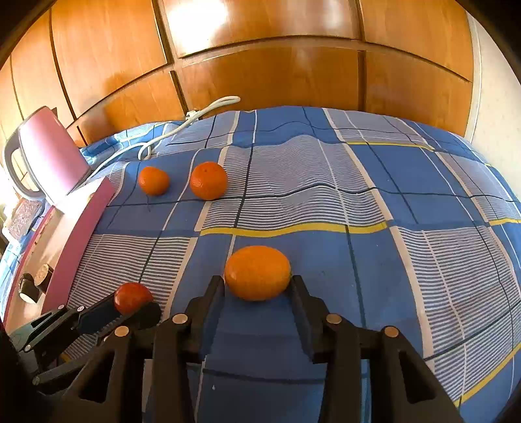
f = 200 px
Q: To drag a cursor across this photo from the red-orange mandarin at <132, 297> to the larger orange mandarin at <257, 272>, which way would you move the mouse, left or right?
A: right
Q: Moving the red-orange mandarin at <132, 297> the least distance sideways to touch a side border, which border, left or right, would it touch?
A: left
